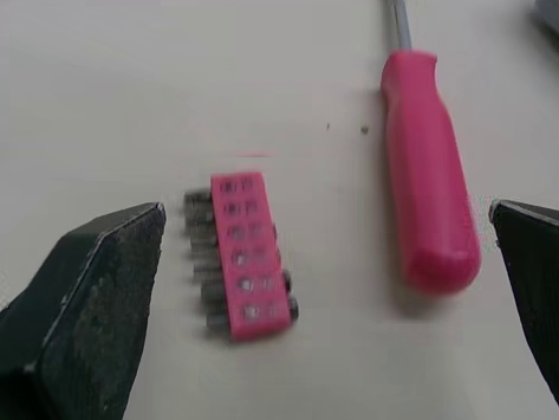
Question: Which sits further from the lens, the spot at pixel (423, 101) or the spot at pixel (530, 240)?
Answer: the spot at pixel (423, 101)

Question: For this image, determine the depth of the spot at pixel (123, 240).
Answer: approximately 7.8 cm

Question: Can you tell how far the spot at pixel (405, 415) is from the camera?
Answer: approximately 11.4 cm

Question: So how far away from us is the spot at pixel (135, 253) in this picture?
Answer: approximately 8.2 cm

